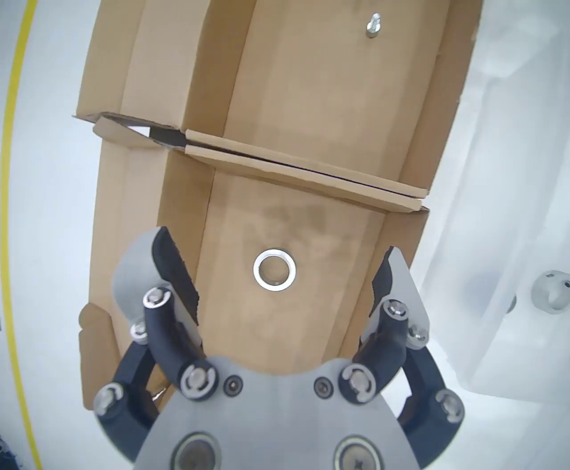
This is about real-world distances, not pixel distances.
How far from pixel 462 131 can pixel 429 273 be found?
0.157m

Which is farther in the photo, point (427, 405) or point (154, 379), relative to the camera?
point (154, 379)

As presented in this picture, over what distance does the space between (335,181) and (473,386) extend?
0.199m

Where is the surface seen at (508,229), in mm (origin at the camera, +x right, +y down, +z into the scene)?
(255, -10, 218)

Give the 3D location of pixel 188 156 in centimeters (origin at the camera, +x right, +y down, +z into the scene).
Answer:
(-8.9, -8.1, 20.9)

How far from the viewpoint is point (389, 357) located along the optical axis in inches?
2.61

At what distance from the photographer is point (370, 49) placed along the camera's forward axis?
0.209 m

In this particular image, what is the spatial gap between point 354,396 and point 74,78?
61.8 centimetres

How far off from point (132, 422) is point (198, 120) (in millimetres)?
221

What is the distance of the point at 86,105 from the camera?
11.54 inches

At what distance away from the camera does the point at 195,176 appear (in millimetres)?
226

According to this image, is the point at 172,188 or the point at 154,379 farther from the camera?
the point at 154,379

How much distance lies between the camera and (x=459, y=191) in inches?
8.66

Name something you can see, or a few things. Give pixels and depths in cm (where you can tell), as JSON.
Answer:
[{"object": "silver ring", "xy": [274, 270]}, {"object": "double wall", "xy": [307, 171], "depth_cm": 17.4}]

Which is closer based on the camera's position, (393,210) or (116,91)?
(393,210)

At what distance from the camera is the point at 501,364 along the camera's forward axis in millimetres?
238

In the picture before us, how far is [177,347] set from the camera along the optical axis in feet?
0.220

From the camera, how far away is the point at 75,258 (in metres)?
0.419
